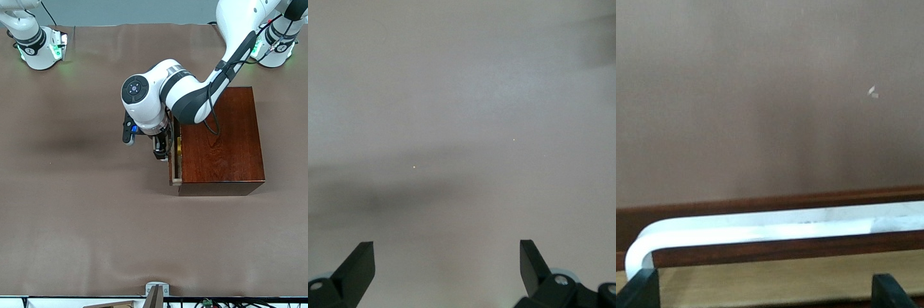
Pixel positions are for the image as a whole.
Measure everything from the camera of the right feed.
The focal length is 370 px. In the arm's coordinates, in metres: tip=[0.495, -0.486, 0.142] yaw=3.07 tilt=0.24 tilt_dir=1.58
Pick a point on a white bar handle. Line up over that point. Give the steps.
White bar handle: at (815, 221)
Where the gripper would land: (767, 290)
Offset right in the image ≈ 0.020 m
Offset up in the image ≈ 0.038 m
Image right, in the arm's axes = (cos(yaw), sin(yaw)) = (cos(3.07), sin(3.07)) = (-0.997, 0.072)
Image up, in the arm's axes = (-sin(yaw), cos(yaw)) = (-0.072, -0.997)
Move = offset right × image right + offset up × image up = 0.020 × (-0.997, 0.072) + 0.038 × (-0.072, -0.997) = (-0.023, -0.036) m
Goal = tip + move = (0.495, -0.486) + (-0.023, -0.036) = (0.472, -0.522) m
Length of the move = √((-0.023)² + (-0.036)²) = 0.043 m
Lined up to begin with (within 0.02 m)? 0.043 ≥ 0.02, so no
